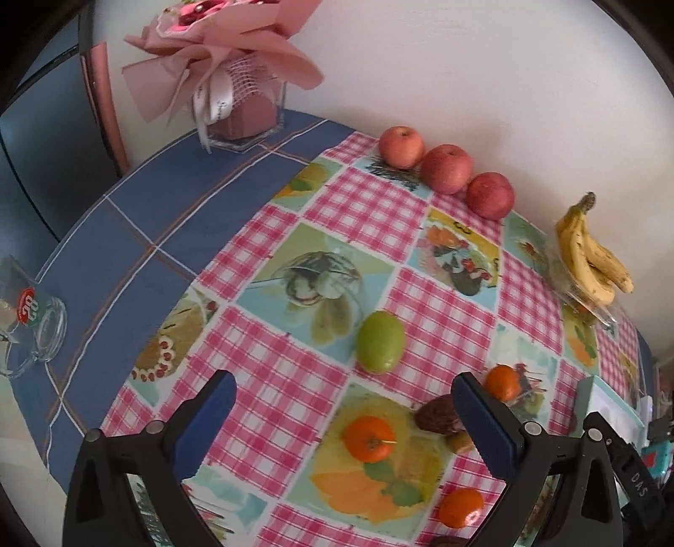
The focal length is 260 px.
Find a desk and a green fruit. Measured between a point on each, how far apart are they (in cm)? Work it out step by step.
Desk: pixel (269, 404), depth: about 18.3 cm
Green fruit: pixel (380, 341), depth: about 18.6 cm
Difference in the image plane: about 9.9 cm
Depth difference = 18.6 - 18.3 = 0.3 cm
Total distance = sqrt(difference in the image plane^2 + depth difference^2) = sqrt(9.9^2 + 0.3^2) = 9.9 cm
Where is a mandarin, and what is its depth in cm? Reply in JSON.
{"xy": [370, 438], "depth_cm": 15.6}
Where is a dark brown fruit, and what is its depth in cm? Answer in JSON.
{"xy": [435, 415], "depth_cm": 17.5}
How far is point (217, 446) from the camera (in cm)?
15.9
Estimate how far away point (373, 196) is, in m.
0.30
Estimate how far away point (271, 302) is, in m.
0.22
